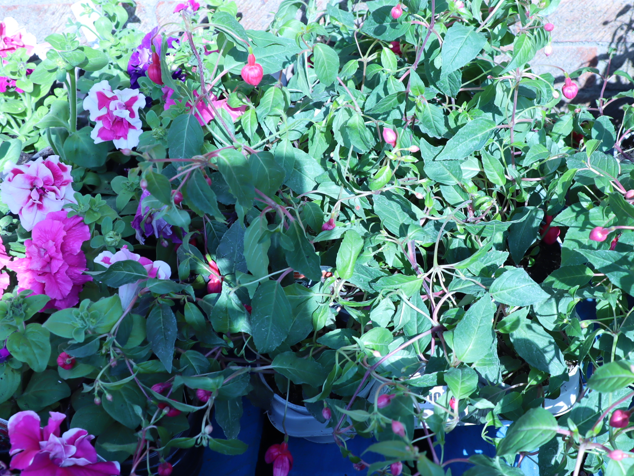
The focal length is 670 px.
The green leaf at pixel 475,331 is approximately 3 cm in width.
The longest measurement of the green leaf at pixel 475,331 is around 5 cm.
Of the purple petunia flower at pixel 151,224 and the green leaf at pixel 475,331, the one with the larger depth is the purple petunia flower.
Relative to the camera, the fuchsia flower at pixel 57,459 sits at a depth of 49 cm.
